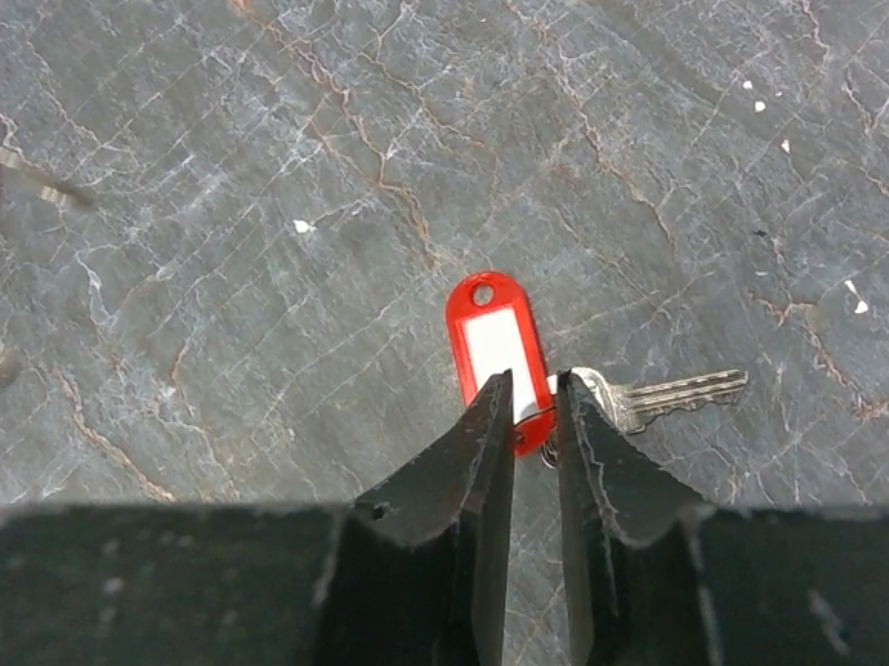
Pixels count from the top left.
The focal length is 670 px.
If this image were projected onto a thin translucent screen, which side of the silver key near (670, 393) would the red tag near (493, 333) seem to be on, left or right, to someone standing beside the projector?
Answer:
left
Which side of the red tag near (493, 333), left or right in the camera view, faces away from the silver key near (670, 393)?
Answer:
left
